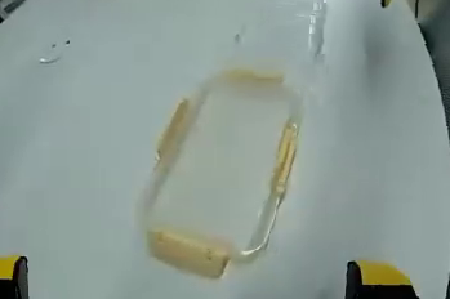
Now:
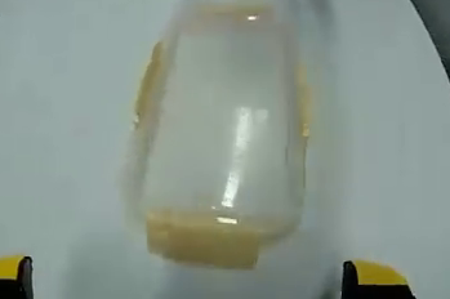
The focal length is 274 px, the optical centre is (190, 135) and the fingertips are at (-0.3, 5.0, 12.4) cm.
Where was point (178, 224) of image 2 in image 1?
[170, 236]
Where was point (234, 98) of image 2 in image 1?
[237, 154]
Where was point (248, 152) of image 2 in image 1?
[236, 197]
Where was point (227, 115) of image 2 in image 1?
[229, 168]
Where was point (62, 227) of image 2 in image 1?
[89, 227]
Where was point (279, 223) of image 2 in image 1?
[243, 252]
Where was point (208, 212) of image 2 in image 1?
[193, 234]
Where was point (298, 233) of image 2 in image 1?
[261, 262]
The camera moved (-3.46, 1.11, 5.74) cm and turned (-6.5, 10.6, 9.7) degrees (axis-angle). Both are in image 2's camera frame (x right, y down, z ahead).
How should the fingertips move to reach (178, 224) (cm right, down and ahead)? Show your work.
Match in image 1: (170, 236)
Lens distortion: small
Corrected for the turn = (170, 236) rotated by (6.5, -10.6, -9.7) degrees = (134, 210)
Shift in x = 134 - 178 = -44 px
Pixels from centre = 134 - 190 = -56 px
Depth = (focal length * move right - pixels from centre * move ahead) / shift = (274 * (-3.46) - (-56) * 5.74) / (-44) = (-948.04 - (-321.44)) / (-44) = -626.6 / (-44) = 14.2 cm
Right of the camera ≈ -0.6 cm
Down from the camera ≈ 4.8 cm
Offset = (right, down, depth) - fingertips = (-0.6, 4.8, 14.2) - (-0.3, 5.0, 12.4) = (-0.3, -0.2, 1.8) cm
Between the fingers? no
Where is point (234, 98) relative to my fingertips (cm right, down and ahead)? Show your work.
Match in image 1: (237, 154)
Lens distortion: small
Corrected for the turn = (237, 154) rotated by (6.5, -10.6, -9.7) degrees = (186, 119)
Shift in x = 186 - 234 = -48 px
Pixels from centre = 186 - 190 = -4 px
Depth = (focal length * move right - pixels from centre * move ahead) / shift = (274 * (-3.46) - (-4) * 5.74) / (-48) = (-948.04 - (-22.96)) / (-48) = -925.08 / (-48) = 19.3 cm
Right of the camera = (x - centre x) * depth / focal length = (234 - 190) * 19.3 / 274 = 3.1 cm
Down from the camera = (y - centre y) * depth / focal length = (98 - 135) * 19.3 / 274 = -2.6 cm
Offset = (right, down, depth) - fingertips = (3.1, -2.6, 19.3) - (-0.3, 5.0, 12.4) = (3.4, -7.6, 6.9) cm
Between the fingers? no
